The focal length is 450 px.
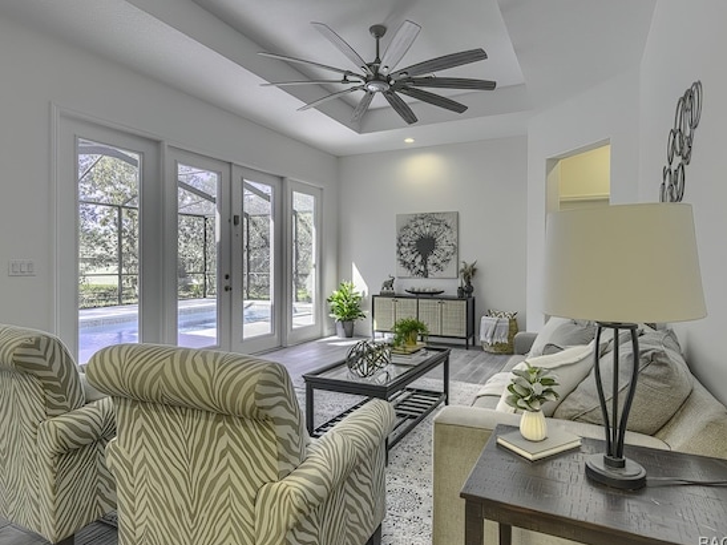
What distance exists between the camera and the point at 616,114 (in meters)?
4.00

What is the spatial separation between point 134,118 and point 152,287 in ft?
5.02

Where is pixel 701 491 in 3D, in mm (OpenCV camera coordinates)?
(816, 528, 1060)

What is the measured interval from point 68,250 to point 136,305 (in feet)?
2.56

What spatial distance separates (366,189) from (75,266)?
14.3 feet

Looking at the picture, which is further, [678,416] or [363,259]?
[363,259]

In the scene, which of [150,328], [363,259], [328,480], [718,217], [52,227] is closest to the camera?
[328,480]

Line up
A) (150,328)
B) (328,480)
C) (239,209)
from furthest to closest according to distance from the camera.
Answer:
(239,209), (150,328), (328,480)

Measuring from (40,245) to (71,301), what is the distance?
494 mm

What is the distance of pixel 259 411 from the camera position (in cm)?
115

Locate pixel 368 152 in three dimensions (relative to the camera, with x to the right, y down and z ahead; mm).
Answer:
(86, -1874, 6957)

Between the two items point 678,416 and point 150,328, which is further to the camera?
point 150,328

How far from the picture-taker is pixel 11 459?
1735mm

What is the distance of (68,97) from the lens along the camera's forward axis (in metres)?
3.51

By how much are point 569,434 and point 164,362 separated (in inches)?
48.1

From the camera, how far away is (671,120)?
7.95 ft

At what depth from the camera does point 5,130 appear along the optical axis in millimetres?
3156

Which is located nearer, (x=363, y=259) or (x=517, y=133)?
(x=517, y=133)

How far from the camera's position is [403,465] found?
2550 mm

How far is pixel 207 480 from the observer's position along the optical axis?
4.25 feet

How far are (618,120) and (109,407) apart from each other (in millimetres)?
4397

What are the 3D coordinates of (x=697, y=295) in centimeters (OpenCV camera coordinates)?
(76, 5, 100)

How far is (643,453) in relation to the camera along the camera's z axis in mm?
1258
